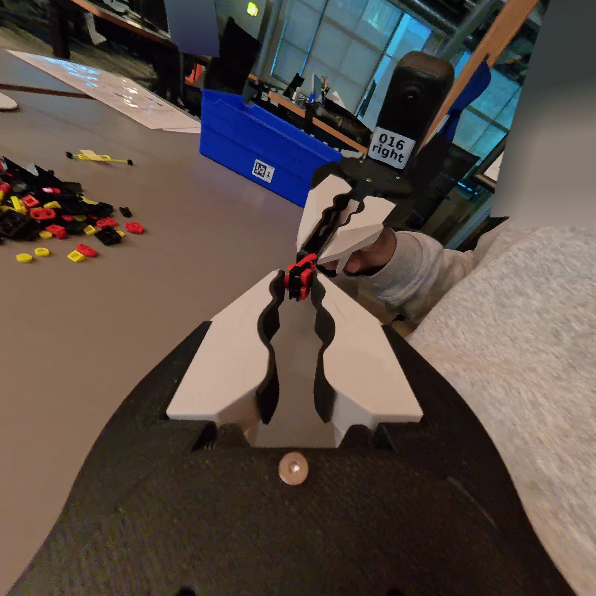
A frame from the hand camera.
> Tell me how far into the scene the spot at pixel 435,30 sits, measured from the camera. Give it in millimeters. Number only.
4951
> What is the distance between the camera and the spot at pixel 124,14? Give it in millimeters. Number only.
1827
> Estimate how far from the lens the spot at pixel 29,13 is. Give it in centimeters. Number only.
320.8
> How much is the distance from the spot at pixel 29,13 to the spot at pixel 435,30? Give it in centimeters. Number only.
662.6
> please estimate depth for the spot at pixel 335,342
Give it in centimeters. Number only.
8.6
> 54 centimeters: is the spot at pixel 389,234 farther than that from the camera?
no
